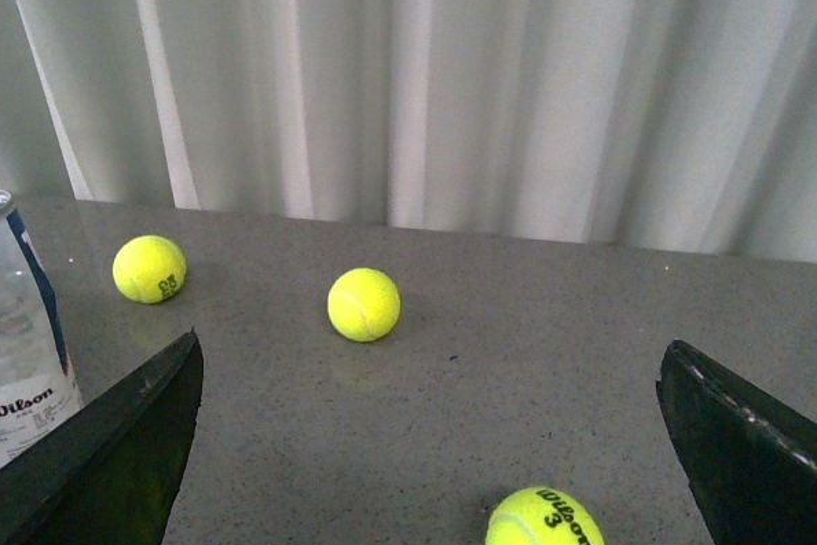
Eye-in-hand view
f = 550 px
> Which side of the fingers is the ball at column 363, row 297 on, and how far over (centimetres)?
Left: 2.2 centimeters.
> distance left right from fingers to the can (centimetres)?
Left: 21.5 centimeters.
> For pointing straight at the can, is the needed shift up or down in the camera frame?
Down.
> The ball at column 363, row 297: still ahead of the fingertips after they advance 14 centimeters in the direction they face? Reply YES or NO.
YES.
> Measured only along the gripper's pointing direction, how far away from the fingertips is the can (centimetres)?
14.2 centimeters.
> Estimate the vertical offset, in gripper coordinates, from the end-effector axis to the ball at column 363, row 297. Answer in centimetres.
Down: 23.4 centimeters.
